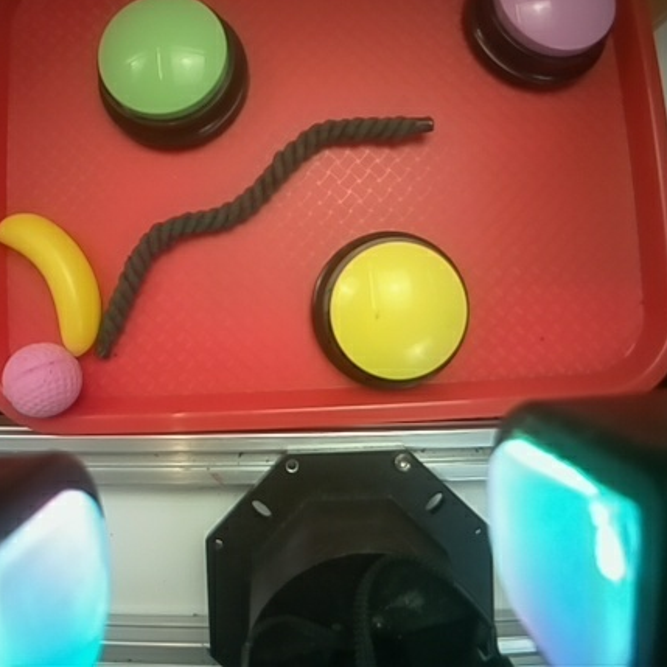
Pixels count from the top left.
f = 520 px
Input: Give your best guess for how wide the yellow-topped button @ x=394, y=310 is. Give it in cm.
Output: Around 7.8 cm
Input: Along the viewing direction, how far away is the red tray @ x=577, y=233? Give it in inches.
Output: Around 11.9 in
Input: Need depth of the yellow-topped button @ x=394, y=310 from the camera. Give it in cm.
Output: Around 25.8 cm
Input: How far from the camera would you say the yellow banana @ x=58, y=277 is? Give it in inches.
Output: Around 10.7 in
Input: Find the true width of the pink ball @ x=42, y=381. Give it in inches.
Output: Around 1.6 in
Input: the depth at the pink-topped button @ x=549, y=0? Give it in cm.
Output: Around 27.0 cm
